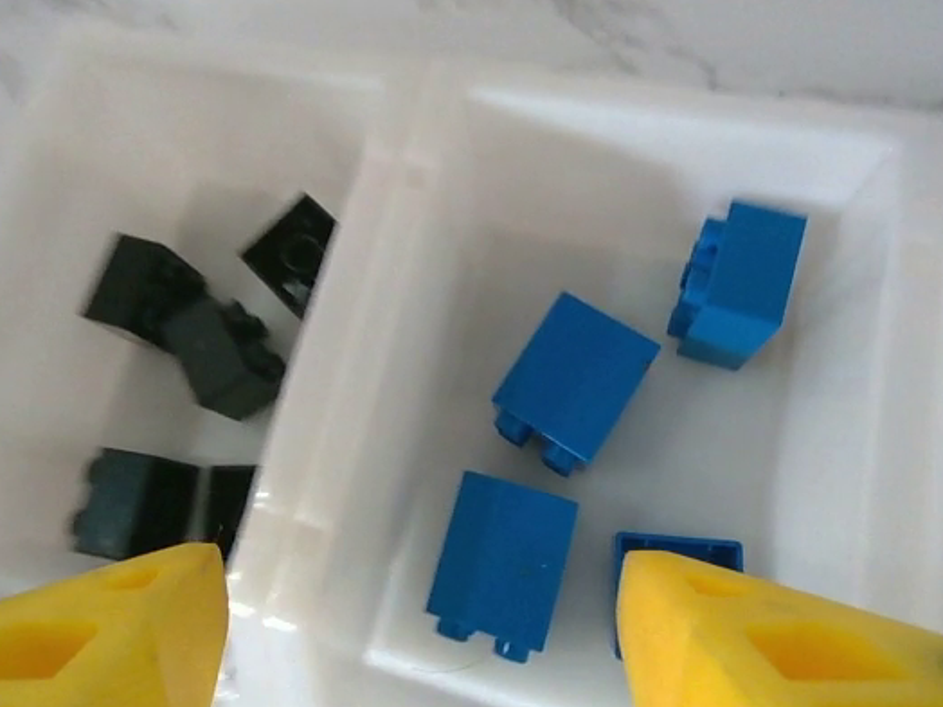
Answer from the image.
To nest the blue lego at (510, 531) onto the blue brick at (736, 279), which horizontal direction must the blue lego at (510, 531) move as the camera sees it: left or right? -> right
If you spun the picture half a turn, which of the blue brick at (736, 279) or the blue lego at (510, 531) would sit higher in the frame? -> the blue lego
A list of the two items meant to run from right to left was accidentally written left to right. Which item heads that mistaken list, the blue lego at (510, 531) or the blue brick at (736, 279)? -> the blue lego
Working up from the photo's lower edge, would the blue lego at (510, 531) be met later than the blue brick at (736, 279)? -> no
